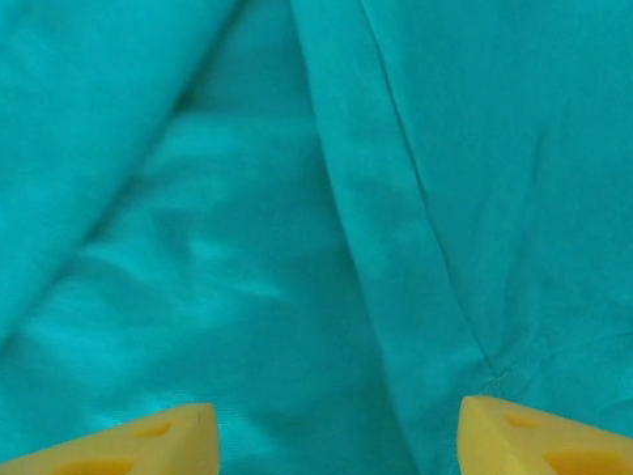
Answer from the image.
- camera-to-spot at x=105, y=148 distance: 117 mm
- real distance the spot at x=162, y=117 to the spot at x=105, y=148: 15 mm
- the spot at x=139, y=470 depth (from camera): 68 mm
